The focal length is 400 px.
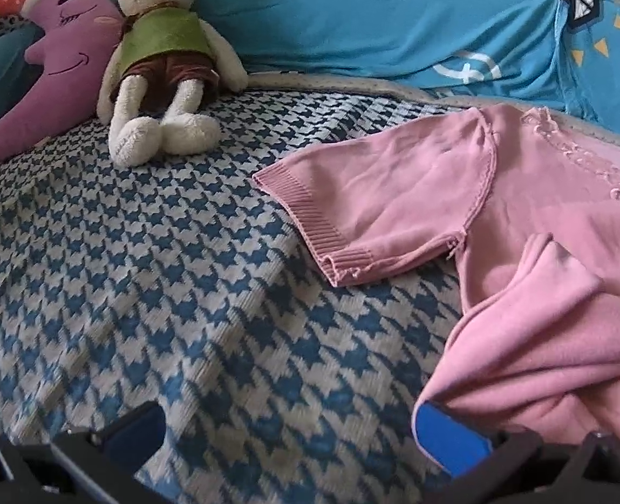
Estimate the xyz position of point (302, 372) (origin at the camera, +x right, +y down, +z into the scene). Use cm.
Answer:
(-0.3, 5.3, 17.4)

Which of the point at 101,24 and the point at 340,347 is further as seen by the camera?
the point at 101,24

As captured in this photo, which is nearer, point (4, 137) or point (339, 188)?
point (339, 188)

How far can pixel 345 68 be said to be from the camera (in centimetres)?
44.1

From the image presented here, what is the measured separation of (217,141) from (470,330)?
269 millimetres

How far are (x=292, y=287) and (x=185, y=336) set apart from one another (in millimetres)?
61

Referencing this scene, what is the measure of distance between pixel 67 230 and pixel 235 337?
18.9 centimetres

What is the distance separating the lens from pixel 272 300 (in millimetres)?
201

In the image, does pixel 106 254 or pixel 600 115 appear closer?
pixel 106 254

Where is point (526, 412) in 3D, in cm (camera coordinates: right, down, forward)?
(8.5, 5.9, 13.0)

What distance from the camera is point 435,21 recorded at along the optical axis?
15.18 inches

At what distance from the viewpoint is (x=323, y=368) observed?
17.4 cm

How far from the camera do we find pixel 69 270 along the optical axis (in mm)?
237

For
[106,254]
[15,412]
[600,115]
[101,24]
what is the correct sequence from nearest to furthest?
[15,412] → [106,254] → [600,115] → [101,24]

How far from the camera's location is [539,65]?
1.173ft

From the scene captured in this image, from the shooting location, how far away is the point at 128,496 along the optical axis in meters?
0.059

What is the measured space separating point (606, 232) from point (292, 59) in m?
0.393

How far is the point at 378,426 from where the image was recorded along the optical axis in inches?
5.81

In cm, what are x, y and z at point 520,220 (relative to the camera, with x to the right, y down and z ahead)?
(13.6, -2.4, 23.7)

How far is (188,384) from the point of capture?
16.3cm

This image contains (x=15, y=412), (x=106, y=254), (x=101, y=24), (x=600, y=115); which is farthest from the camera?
(x=101, y=24)

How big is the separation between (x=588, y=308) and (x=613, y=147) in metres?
0.311

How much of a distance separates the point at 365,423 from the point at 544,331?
80 mm
